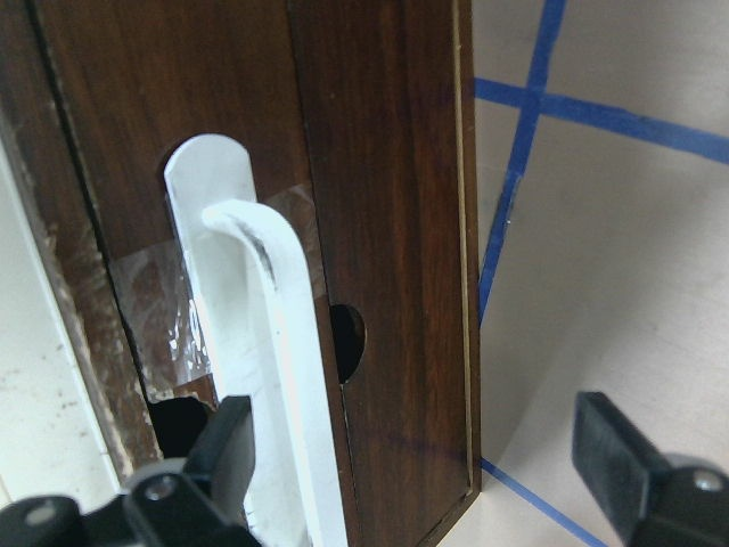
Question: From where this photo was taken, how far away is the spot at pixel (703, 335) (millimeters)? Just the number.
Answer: 235

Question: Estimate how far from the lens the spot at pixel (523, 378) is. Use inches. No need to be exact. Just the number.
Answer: 12

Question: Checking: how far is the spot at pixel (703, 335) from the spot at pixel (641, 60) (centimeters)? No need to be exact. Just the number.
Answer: 12

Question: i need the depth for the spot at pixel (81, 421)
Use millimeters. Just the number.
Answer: 159

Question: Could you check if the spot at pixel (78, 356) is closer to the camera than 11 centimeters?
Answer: No

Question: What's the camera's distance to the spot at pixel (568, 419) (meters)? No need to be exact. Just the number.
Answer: 0.30

